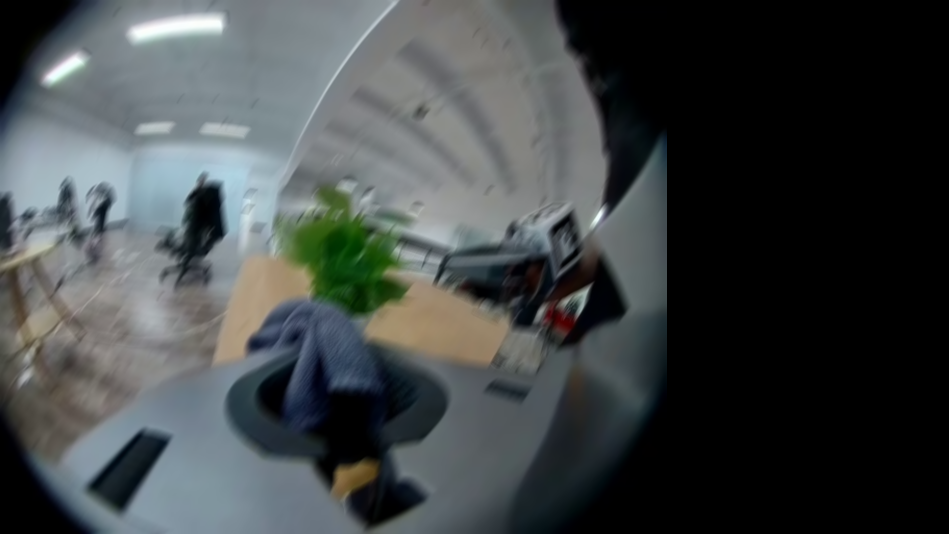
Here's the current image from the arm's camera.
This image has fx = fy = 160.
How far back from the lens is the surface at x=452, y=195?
4.83 m
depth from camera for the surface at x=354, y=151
4.33 m
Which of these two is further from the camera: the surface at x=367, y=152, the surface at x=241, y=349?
the surface at x=367, y=152
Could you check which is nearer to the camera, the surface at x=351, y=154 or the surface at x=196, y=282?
the surface at x=196, y=282
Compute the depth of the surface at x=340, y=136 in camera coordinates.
3.69 m
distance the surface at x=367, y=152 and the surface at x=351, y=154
0.54 m
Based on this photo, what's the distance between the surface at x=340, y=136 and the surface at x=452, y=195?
4.62 m
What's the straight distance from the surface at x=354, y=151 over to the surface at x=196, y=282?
5.32 m
